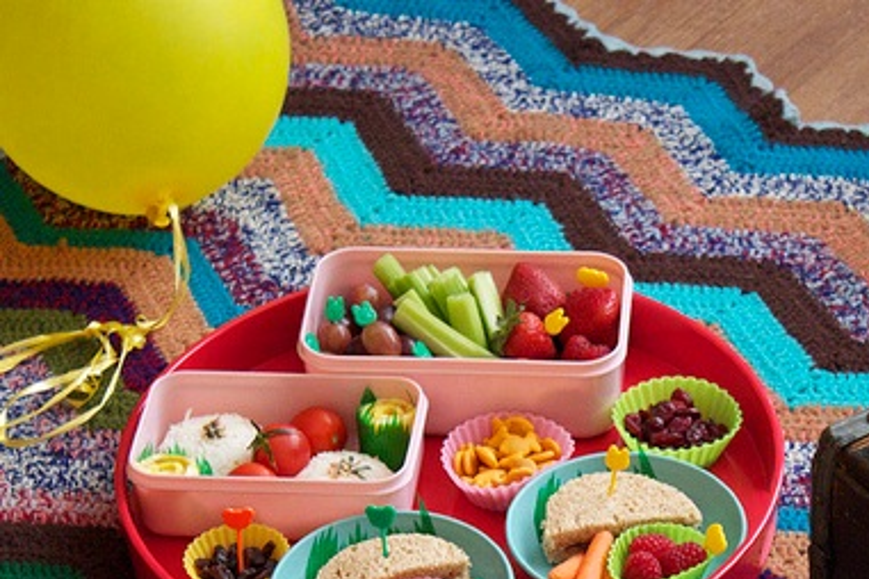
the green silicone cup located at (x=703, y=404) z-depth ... 1.86 m
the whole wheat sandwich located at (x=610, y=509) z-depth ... 1.75 m
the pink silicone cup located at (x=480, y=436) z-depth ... 1.84 m
